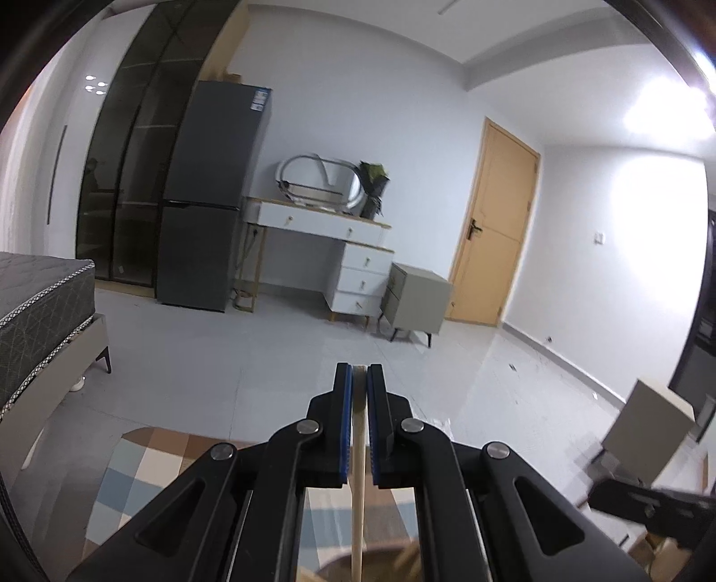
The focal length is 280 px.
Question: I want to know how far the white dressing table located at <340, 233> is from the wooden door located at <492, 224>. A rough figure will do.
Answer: Roughly 6ft

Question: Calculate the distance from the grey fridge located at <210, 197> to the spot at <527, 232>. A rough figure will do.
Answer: Roughly 10ft

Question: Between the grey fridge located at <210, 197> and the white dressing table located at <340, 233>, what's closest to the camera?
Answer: The grey fridge

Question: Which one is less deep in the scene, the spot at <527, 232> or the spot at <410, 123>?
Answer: The spot at <410, 123>

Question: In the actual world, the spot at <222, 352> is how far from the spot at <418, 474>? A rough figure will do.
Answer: Roughly 4ft

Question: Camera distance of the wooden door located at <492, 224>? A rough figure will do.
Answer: Roughly 8ft

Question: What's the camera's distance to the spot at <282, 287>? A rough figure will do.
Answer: Roughly 7ft

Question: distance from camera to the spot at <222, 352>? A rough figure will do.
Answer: Roughly 4ft

